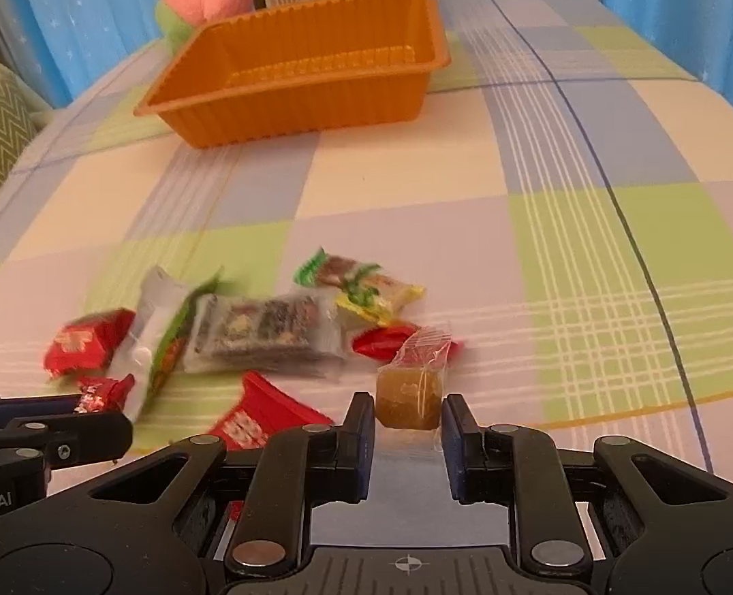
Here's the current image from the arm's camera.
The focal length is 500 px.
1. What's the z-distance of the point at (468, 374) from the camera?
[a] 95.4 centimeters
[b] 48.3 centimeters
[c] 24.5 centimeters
c
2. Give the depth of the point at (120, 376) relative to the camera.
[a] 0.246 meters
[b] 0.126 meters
a
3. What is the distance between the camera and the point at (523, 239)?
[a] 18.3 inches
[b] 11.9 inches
b
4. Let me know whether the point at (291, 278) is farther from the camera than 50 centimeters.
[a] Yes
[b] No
b
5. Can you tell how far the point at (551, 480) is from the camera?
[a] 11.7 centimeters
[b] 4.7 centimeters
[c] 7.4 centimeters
c
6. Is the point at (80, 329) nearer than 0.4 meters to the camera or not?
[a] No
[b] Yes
b
